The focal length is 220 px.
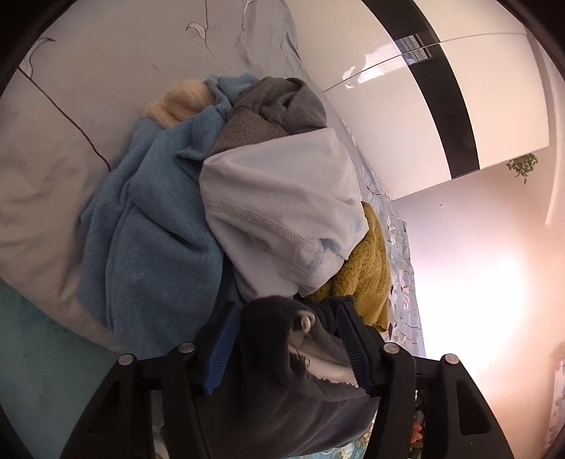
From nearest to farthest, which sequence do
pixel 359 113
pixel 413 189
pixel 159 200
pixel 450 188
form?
pixel 159 200 < pixel 359 113 < pixel 413 189 < pixel 450 188

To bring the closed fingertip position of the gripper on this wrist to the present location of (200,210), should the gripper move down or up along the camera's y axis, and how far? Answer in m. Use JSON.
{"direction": "up", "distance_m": 0.059}

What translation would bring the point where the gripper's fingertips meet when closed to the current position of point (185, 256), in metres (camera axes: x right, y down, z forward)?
(-0.066, -0.028, 0.002)

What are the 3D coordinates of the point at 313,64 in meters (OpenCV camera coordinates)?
(0.161, -1.037, 0.904)

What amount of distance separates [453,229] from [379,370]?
2520 mm

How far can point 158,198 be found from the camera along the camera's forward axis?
0.116 metres

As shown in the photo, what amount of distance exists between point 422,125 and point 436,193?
1.472 m

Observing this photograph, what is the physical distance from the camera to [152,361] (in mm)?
63

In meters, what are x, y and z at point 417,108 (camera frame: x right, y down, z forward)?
(0.835, -0.874, 0.977)

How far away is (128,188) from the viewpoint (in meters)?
0.112

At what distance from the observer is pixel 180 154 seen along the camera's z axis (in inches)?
4.78

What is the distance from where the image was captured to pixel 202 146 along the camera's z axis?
0.124m

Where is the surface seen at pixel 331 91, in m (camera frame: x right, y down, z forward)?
(0.275, -0.927, 1.039)

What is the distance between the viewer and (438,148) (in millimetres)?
1150

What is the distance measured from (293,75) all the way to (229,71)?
37.7 cm

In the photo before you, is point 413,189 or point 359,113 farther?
point 413,189

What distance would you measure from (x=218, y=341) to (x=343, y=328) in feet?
0.193

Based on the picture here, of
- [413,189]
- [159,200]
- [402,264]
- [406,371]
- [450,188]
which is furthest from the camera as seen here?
[450,188]

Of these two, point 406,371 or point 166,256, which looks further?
point 166,256

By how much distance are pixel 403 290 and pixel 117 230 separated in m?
0.891

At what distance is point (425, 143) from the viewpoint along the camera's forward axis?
115.5cm

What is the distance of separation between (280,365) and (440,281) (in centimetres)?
224.2

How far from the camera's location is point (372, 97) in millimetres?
1010

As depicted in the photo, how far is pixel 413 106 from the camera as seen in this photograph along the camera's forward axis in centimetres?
97.2

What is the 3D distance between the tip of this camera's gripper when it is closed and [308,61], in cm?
133.0

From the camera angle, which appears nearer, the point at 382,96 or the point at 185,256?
the point at 185,256

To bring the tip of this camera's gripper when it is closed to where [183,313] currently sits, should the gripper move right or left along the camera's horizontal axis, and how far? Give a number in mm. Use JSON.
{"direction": "left", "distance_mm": 72}
